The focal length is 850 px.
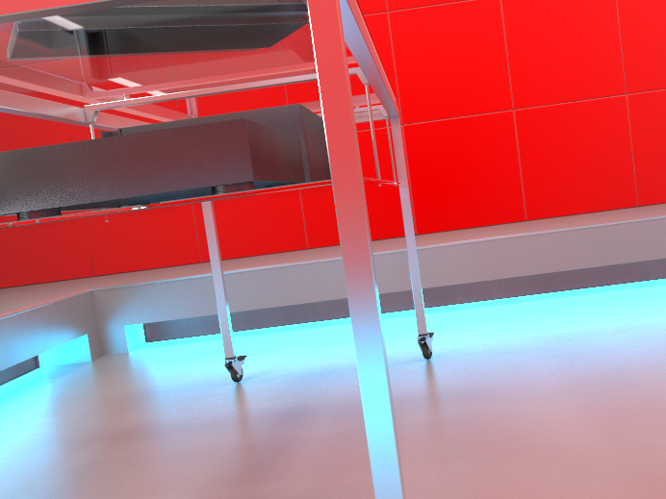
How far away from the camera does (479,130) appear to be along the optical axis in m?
3.79

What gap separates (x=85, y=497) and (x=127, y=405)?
743 mm

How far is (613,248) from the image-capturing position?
9.78ft

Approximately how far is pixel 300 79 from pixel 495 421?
2.40 feet

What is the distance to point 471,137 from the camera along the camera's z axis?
3.79 m

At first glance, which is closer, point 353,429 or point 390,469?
point 390,469

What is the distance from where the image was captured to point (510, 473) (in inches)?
51.8

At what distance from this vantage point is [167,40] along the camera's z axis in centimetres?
110

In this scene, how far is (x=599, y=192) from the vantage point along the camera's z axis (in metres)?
3.75

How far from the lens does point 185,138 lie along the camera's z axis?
1.05 meters

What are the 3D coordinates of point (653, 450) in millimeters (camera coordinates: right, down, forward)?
(508, 320, 1319)

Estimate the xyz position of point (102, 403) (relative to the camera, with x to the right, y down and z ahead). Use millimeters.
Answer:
(-618, 415, 2335)

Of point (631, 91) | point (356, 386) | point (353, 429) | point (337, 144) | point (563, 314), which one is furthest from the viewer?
point (631, 91)

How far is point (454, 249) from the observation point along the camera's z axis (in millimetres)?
3045

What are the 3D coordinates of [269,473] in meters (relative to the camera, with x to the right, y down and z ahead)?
(-0.11, 0.39, 1.50)

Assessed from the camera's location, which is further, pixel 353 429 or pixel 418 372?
pixel 418 372

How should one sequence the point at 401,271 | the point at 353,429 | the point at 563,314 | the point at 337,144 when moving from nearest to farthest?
the point at 337,144 → the point at 353,429 → the point at 563,314 → the point at 401,271

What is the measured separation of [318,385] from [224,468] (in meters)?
0.62

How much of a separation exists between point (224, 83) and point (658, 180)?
275 centimetres

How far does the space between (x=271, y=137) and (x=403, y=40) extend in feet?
8.96

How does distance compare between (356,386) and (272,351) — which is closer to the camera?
(356,386)

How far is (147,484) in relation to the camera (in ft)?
5.08

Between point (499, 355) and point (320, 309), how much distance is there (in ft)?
3.97
